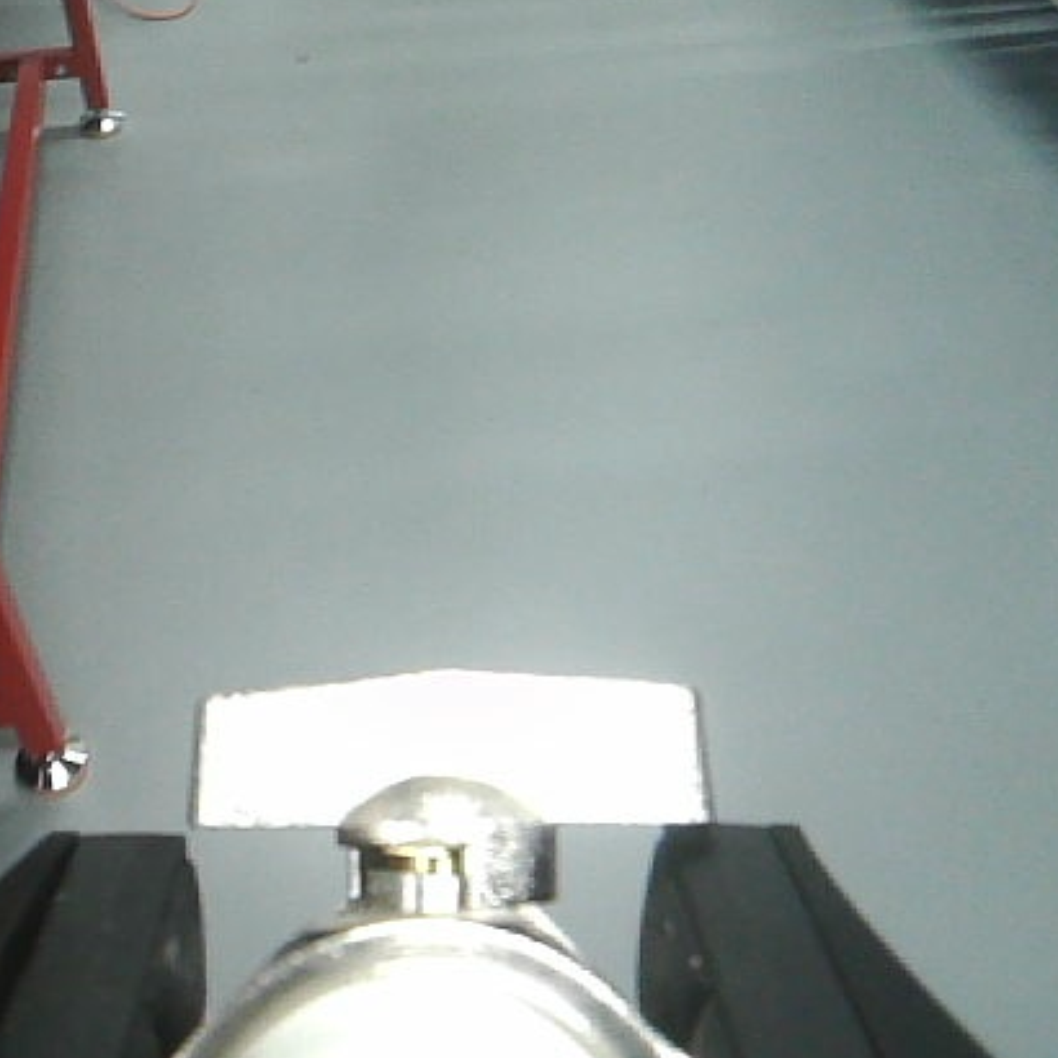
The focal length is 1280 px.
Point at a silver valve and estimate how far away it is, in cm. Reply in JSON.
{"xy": [432, 1054], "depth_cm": 10.0}
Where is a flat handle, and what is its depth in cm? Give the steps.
Pixel: (455, 754)
Endpoints: (196, 749), (700, 746)
Apparent size = √((700 − 196)² + (749 − 746)²) = 504 px
True size ≈ 5.6 cm
Distance from the camera = focal length × true size ÷ apparent size = 1280 × 5.6 ÷ 504 = 14.2 cm
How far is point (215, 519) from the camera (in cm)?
163.1
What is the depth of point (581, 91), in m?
2.322
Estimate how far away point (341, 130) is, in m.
2.247
